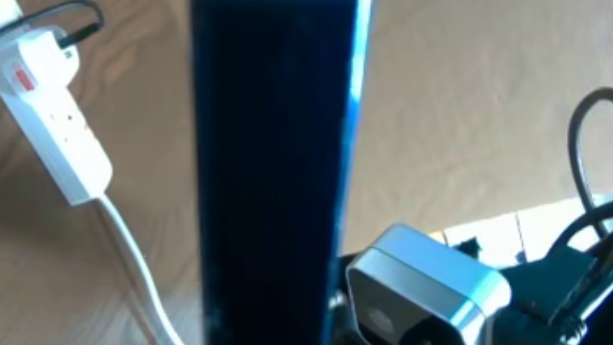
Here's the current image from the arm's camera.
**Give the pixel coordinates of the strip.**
(37, 92)

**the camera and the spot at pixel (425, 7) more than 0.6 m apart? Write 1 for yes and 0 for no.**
1

